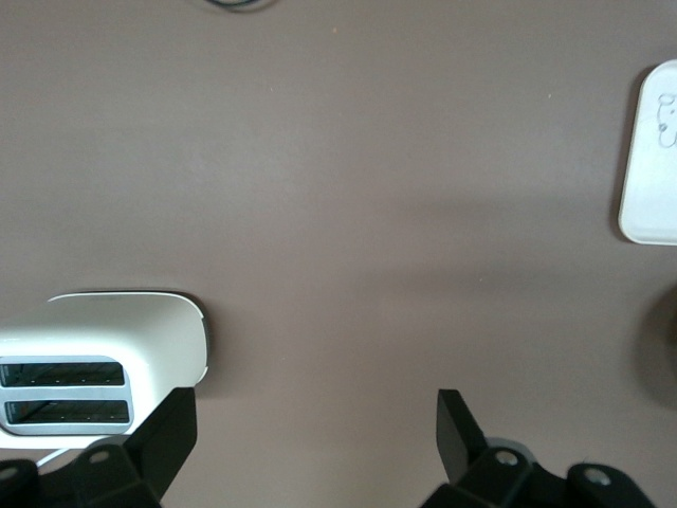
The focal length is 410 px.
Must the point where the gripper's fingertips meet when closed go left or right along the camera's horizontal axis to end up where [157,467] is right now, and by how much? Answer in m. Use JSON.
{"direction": "left", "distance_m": 0.045}

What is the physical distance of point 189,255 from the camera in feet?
1.792

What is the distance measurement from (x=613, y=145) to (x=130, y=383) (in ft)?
2.050

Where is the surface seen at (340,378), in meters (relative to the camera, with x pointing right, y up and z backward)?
(-0.002, -0.167, -0.574)

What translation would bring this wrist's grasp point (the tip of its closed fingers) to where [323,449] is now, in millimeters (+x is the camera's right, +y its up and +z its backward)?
(-17, -215, -429)

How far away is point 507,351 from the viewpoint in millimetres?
563

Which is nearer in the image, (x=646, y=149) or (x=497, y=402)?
(x=646, y=149)

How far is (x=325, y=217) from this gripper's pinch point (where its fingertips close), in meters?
0.388

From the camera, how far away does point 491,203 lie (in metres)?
0.528

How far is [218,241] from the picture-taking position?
542mm

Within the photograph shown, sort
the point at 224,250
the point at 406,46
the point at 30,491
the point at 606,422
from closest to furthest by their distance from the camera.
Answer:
the point at 30,491 → the point at 406,46 → the point at 224,250 → the point at 606,422

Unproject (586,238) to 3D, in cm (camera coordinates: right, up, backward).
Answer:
(32.1, 2.6, -53.4)

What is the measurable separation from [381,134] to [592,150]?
26.9 centimetres

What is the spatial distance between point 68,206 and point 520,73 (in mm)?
604

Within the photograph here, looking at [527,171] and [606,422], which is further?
[606,422]

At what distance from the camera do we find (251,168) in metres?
0.525

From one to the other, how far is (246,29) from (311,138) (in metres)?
0.151

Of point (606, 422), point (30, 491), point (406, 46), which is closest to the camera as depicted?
point (30, 491)

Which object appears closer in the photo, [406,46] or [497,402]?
[406,46]

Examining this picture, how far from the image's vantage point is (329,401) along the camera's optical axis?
580mm

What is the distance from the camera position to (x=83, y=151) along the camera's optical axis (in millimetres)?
524

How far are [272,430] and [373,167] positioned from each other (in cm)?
39.5

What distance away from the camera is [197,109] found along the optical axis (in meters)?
0.513

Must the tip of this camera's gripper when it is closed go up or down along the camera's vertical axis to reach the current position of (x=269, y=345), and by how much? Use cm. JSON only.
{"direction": "down", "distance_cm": 5.8}

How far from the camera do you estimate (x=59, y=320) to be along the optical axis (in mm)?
443

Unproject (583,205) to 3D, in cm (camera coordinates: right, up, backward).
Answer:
(31.3, 6.8, -52.7)

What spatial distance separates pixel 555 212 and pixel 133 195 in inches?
21.67
